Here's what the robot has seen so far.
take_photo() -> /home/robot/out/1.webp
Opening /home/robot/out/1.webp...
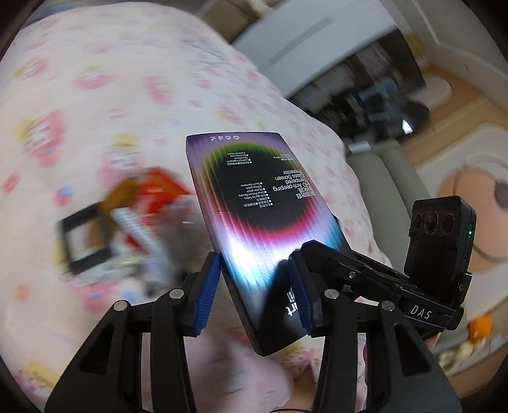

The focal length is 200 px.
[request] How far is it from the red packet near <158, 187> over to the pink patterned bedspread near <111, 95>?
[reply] 20.4 cm
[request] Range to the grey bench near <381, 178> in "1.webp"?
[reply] 118.9 cm
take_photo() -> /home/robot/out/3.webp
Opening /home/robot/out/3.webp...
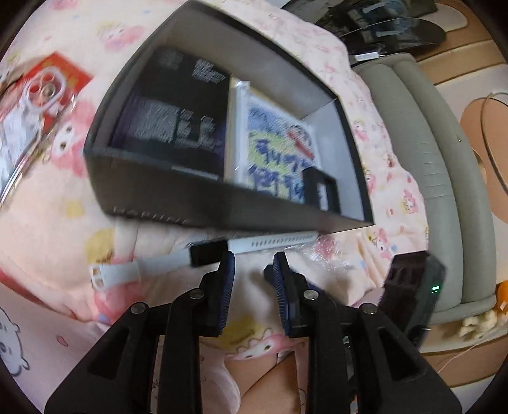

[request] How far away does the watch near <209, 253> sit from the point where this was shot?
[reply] 17.3 cm
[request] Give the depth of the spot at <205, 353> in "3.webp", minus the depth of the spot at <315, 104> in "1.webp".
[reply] -162.9 cm
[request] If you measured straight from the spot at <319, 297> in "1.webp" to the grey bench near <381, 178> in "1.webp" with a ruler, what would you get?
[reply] 146.7 cm
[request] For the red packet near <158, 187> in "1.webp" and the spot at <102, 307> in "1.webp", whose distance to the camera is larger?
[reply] The red packet near <158, 187> in "1.webp"
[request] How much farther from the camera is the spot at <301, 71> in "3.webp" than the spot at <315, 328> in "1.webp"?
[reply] 17.4 cm
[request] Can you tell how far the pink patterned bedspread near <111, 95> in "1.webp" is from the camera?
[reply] 23.3 cm
